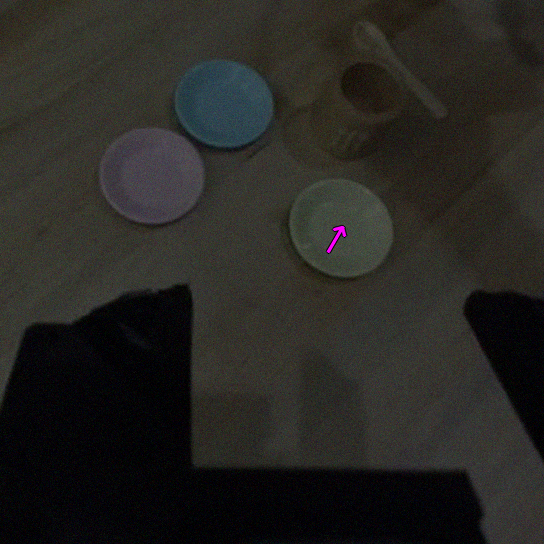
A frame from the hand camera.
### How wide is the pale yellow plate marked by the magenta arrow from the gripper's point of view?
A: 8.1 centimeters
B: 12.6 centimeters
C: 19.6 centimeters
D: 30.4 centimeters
A

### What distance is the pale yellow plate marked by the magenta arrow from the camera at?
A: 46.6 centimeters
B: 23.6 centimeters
A

